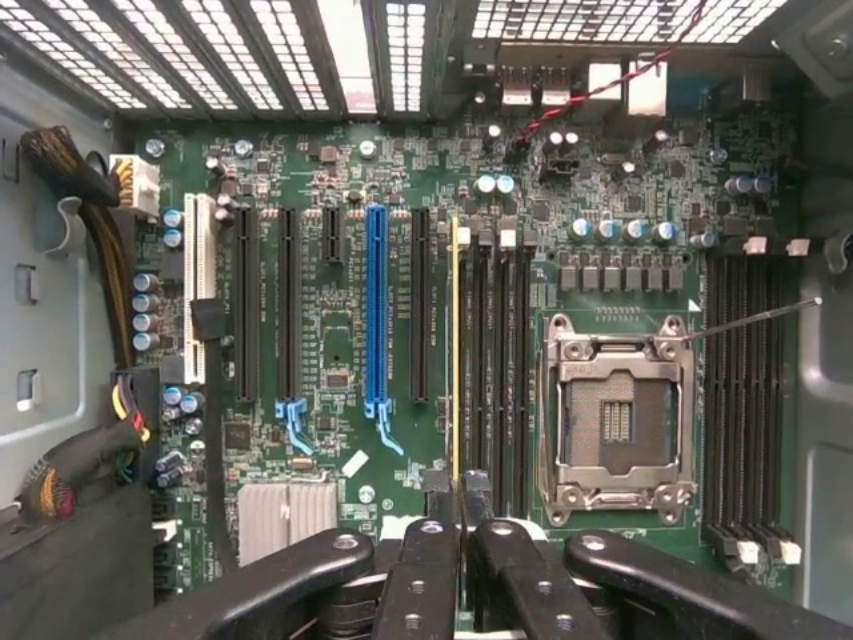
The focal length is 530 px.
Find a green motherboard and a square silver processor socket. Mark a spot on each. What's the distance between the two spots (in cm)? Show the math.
Green motherboard: at (335, 175), depth: about 25.1 cm
Square silver processor socket: at (616, 420), depth: about 25.4 cm
Gap in the image plane: about 18.0 cm
Depth gap = 25.4 - 25.1 = 0.3 cm
Distance = sqrt(gap in the image plane^2 + depth gap^2) = sqrt(18.0^2 + 0.3^2) = 18.0 cm
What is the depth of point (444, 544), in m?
0.102
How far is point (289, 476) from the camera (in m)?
0.253
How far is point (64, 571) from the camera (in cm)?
17.0
